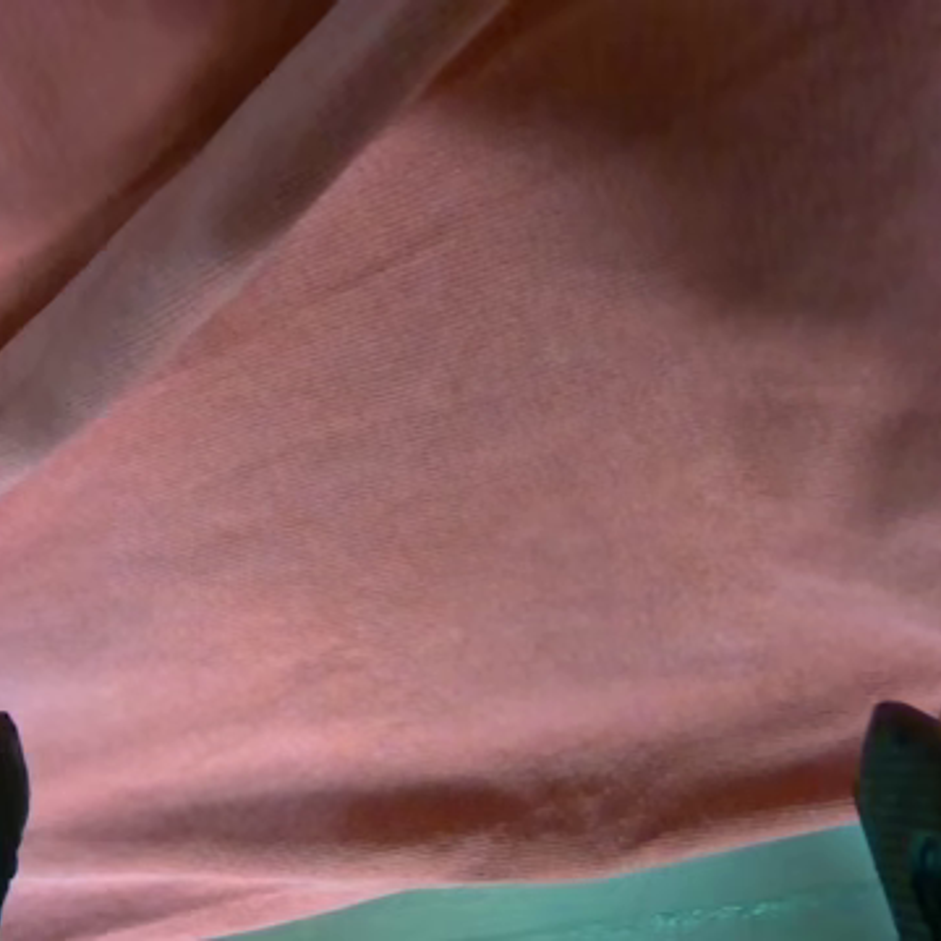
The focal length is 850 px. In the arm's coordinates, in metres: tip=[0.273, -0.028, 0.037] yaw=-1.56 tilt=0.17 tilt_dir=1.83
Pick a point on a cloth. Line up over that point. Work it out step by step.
Cloth: at (422, 406)
Spot straight below the gripper: (487, 542)
Offset right in the picture ≈ -0.011 m
Offset up in the picture ≈ 0.024 m
Picture right, in the arm's axes = (cos(yaw), sin(yaw)) = (cos(-1.56), sin(-1.56)) = (0.011, -1.000)
Picture up, in the arm's axes = (-sin(yaw), cos(yaw)) = (1.000, 0.011)
Move = offset right × picture right + offset up × picture up = -0.011 × (0.011, -1.000) + 0.024 × (1.000, 0.011) = (0.024, 0.011) m
Goal = tip + move = (0.273, -0.028) + (0.024, 0.011) = (0.297, -0.017) m
Length of the move = √(0.024² + 0.011²) = 0.026 m
Lined up already (within 0.02 m)? 0.026 ≥ 0.02, so no
